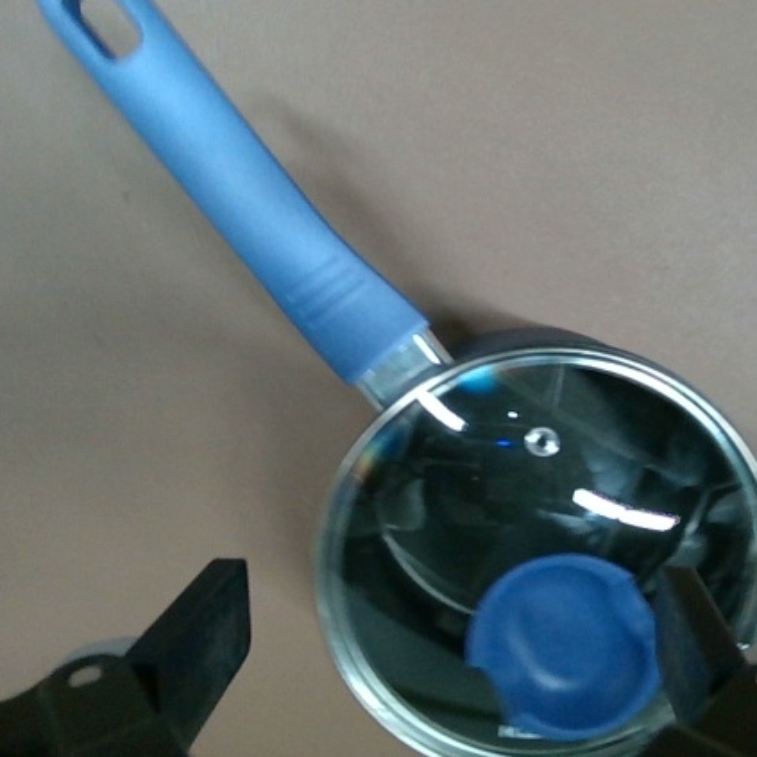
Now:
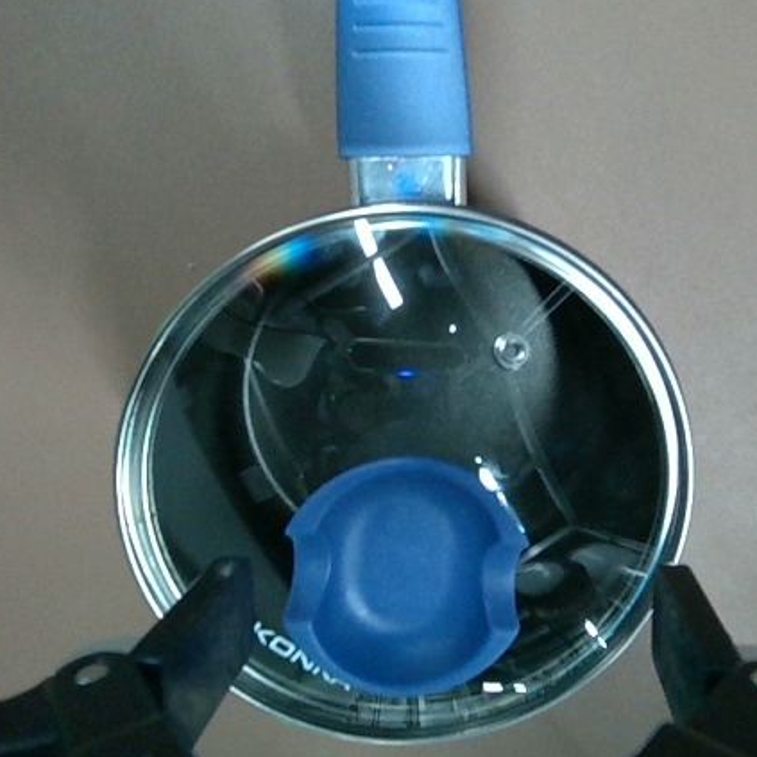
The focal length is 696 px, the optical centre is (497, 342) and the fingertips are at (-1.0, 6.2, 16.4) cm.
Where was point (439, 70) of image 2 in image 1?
[369, 295]
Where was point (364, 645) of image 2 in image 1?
[571, 703]
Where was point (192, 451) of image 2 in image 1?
[392, 627]
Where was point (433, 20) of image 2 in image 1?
[343, 270]
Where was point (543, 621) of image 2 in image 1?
[715, 581]
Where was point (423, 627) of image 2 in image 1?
[604, 667]
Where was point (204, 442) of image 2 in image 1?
[396, 614]
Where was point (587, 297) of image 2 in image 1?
[576, 364]
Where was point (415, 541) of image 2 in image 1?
[558, 616]
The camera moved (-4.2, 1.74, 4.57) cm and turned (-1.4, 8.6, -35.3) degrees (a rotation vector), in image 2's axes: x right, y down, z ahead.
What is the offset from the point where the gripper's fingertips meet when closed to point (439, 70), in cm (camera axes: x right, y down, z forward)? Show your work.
In image 1: (369, 295)
Lens distortion: small
Corrected for the turn = (369, 295) rotated by (1.4, -8.6, 35.3) degrees = (322, 177)
Parallax in x = 322 - 439 = -117 px
Pixels from centre = 322 - 497 = -175 px
Depth = (focal length * move right - pixels from centre * move ahead) / parallax = (696 * (-4.2) - (-175) * 4.57) / (-117) = (-2923.2 - (-799.75)) / (-117) = -2123.45 / (-117) = 18.1 cm
Right of the camera = (x - centre x) * depth / focal length = (439 - 497) * 18.1 / 696 = -1.5 cm
Down from the camera = (y - centre y) * depth / focal length = (70 - 342) * 18.1 / 696 = -7.1 cm
From the fingertips = (right, down, depth) - fingertips = (-1.5, -7.1, 18.1) - (-1.0, 6.2, 16.4) = (-0.5, -13.3, 1.7) cm
Between the fingers? no
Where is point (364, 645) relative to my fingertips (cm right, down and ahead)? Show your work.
In image 1: (571, 703)
Lens distortion: small
Corrected for the turn = (571, 703) rotated by (1.4, -8.6, 35.3) degrees = (254, 634)
Parallax in x = 254 - 364 = -110 px
Pixels from centre = 254 - 497 = -243 px
Depth = (focal length * move right - pixels from centre * move ahead) / parallax = (696 * (-4.2) - (-243) * 4.57) / (-110) = (-2923.2 - (-1110.51)) / (-110) = -1812.69 / (-110) = 16.5 cm
Right of the camera = (x - centre x) * depth / focal length = (364 - 497) * 16.5 / 696 = -3.2 cm
Down from the camera = (y - centre y) * depth / focal length = (645 - 342) * 16.5 / 696 = 7.2 cm
From the fingertips = (right, down, depth) - fingertips = (-3.2, 7.2, 16.5) - (-1.0, 6.2, 16.4) = (-2.2, 1.0, 0.1) cm
Between the fingers? maybe
